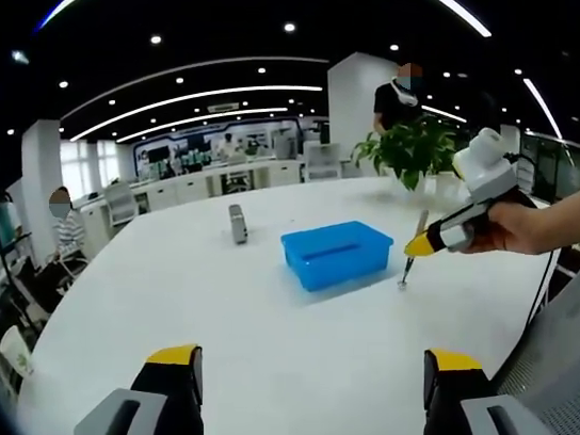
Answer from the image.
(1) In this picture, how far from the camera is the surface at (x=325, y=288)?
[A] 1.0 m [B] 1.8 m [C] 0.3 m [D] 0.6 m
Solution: C
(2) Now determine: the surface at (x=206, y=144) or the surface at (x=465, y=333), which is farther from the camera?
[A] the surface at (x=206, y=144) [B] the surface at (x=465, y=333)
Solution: A
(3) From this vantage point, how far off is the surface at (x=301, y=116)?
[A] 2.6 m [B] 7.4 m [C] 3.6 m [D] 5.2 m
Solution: D
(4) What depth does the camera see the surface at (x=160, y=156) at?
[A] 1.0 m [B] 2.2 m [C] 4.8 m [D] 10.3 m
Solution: C
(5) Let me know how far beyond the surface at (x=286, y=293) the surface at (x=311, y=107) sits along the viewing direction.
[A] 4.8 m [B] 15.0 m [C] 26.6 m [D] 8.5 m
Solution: A
